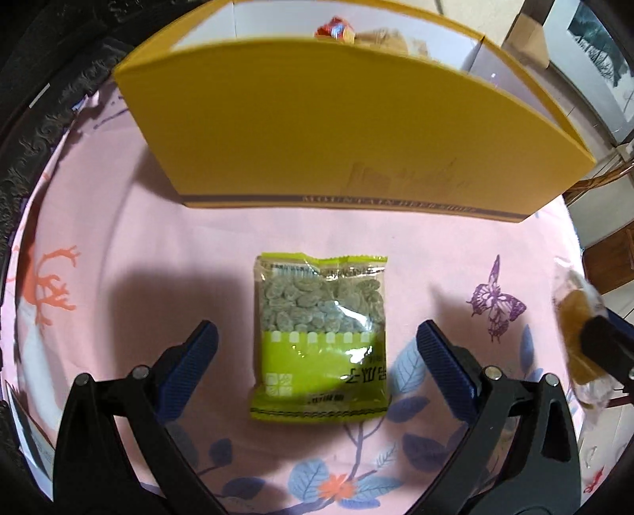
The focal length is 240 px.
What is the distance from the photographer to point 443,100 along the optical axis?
0.267 feet

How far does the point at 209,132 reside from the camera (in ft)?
0.332

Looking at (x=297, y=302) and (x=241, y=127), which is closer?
(x=241, y=127)

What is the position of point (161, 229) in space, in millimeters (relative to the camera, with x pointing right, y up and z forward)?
(-118, 17, 157)

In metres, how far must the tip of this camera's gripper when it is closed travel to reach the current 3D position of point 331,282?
0.021

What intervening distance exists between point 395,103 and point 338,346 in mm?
122

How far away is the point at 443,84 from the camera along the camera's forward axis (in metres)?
0.074

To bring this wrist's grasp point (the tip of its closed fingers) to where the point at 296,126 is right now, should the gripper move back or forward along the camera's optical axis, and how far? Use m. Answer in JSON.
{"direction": "back", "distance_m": 0.028}

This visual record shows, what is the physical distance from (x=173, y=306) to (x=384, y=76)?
173 millimetres

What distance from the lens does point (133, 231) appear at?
0.501 ft

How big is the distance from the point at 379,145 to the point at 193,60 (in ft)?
0.314

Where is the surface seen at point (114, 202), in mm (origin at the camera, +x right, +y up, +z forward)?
(-185, 45, 162)

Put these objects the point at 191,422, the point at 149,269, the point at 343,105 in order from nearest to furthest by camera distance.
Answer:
the point at 343,105 → the point at 191,422 → the point at 149,269

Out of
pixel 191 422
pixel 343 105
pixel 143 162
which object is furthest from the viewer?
pixel 143 162

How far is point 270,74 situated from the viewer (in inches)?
2.94

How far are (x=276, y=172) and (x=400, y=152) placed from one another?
0.234 ft

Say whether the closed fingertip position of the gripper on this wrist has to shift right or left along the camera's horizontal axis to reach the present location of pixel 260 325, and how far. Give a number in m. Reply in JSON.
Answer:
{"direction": "left", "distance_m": 0.031}

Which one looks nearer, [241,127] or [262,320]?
[241,127]

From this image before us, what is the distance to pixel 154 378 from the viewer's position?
0.061 m

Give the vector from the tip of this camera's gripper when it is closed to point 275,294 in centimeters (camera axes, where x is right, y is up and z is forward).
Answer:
(-2.3, 1.1, 0.2)

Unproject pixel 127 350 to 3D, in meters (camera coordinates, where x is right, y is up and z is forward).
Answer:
(-0.133, -0.069, 0.122)

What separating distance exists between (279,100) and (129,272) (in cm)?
15.7

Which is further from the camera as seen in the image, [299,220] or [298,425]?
[299,220]

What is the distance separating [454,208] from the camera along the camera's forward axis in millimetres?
173

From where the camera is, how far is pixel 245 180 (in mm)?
142

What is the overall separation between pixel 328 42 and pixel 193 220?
0.483 ft

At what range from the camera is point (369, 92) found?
8.3 cm
